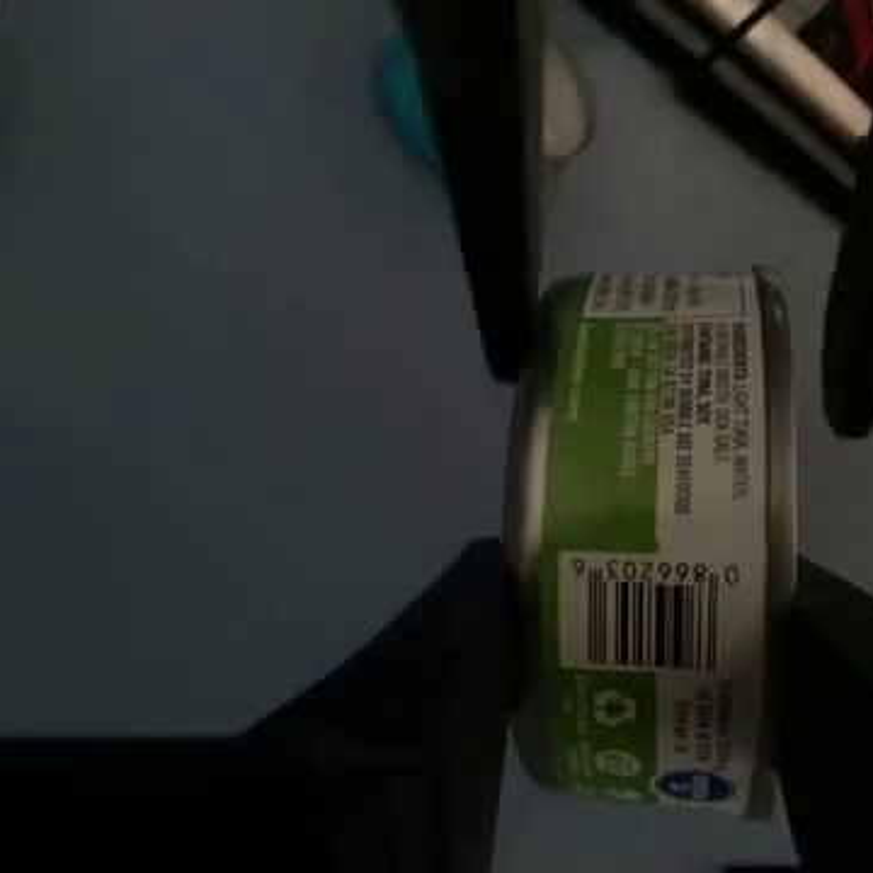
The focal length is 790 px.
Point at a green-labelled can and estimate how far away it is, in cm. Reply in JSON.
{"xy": [658, 583], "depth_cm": 9.2}
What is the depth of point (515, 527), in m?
0.10
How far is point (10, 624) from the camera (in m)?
0.17
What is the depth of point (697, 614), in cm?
9.1
